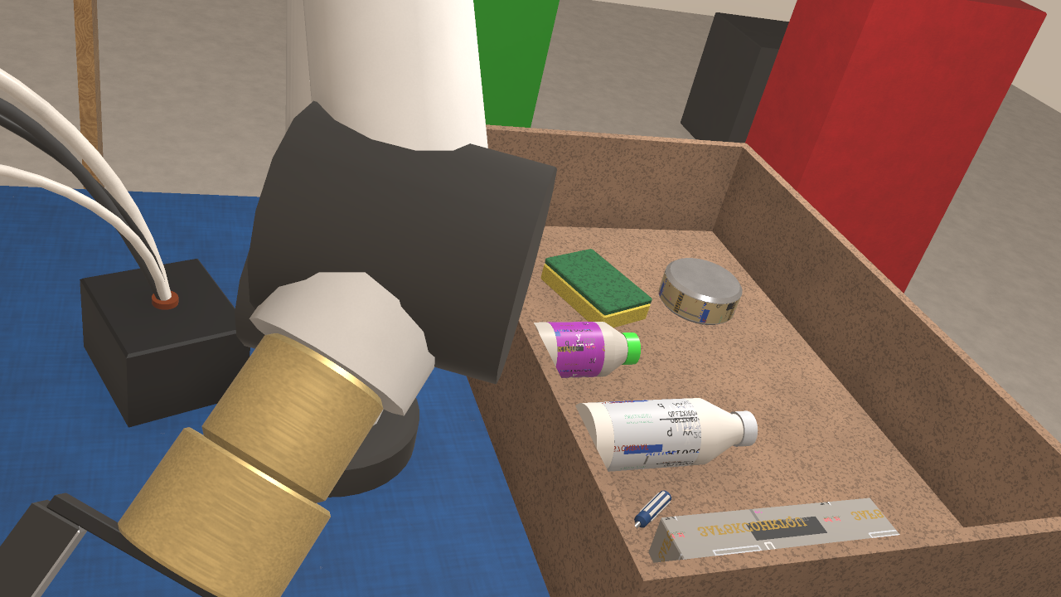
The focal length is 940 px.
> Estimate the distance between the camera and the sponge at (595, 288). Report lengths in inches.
37.4 in
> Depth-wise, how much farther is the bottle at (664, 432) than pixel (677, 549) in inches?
6.3 in
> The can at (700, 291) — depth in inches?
38.4 in
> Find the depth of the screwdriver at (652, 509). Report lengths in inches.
28.6 in
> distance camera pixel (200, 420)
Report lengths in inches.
28.5 in
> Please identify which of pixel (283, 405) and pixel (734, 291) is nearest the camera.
pixel (283, 405)
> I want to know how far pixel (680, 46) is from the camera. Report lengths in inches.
203.6 in
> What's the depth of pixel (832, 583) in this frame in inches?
23.2 in
